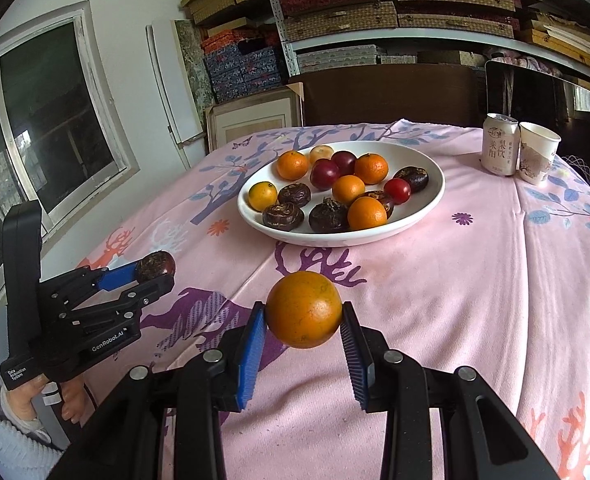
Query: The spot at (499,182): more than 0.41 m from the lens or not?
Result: Nope
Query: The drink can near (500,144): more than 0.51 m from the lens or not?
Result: Nope
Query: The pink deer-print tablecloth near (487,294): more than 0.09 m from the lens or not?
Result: Yep
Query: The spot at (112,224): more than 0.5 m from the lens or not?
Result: Yep
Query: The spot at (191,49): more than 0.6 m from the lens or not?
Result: Yep
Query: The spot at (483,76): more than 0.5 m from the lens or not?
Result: Yep
